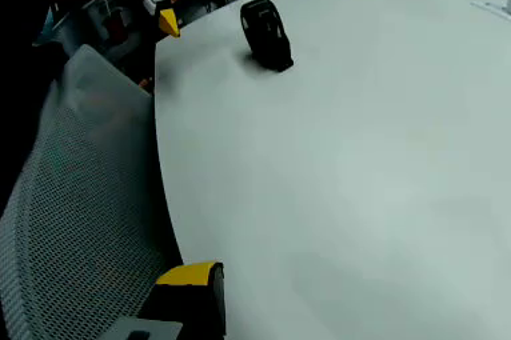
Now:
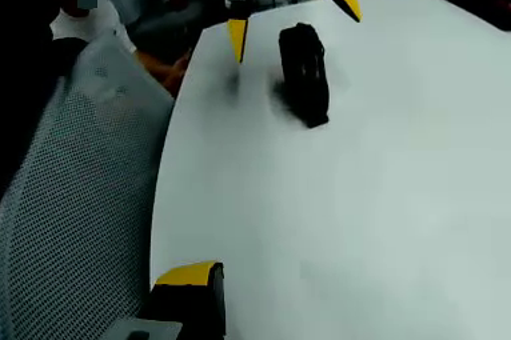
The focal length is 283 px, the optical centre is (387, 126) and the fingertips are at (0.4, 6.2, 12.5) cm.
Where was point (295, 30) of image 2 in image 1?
[253, 3]
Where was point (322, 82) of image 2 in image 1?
[283, 37]
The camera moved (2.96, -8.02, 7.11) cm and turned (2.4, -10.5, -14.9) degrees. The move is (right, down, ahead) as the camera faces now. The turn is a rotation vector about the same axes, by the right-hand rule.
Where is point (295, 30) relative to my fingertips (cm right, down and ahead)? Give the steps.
In image 1: (253, 3)
Lens distortion: too large to triangulate
Depth by eye ≈ 30.0 cm
Right of the camera ≈ -10.6 cm
Down from the camera ≈ -11.1 cm
From the fingertips = (right, down, depth) - fingertips = (-10.6, -11.1, 30.0) - (0.4, 6.2, 12.5) = (-11.0, -17.3, 17.5) cm
Between the fingers? no
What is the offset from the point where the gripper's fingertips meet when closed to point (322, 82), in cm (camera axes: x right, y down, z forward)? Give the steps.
In image 1: (283, 37)
Lens distortion: too large to triangulate
Depth by eye ≈ 29.8 cm
Right of the camera ≈ -7.1 cm
Down from the camera ≈ -4.8 cm
From the fingertips = (right, down, depth) - fingertips = (-7.1, -4.8, 29.8) - (0.4, 6.2, 12.5) = (-7.5, -11.0, 17.3) cm
Between the fingers? no
